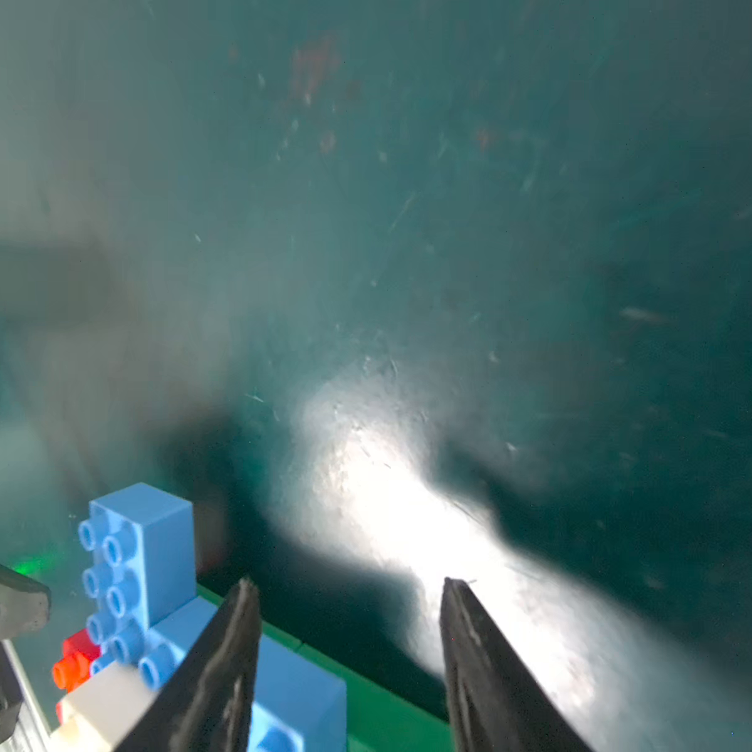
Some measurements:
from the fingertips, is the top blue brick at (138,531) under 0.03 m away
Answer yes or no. no
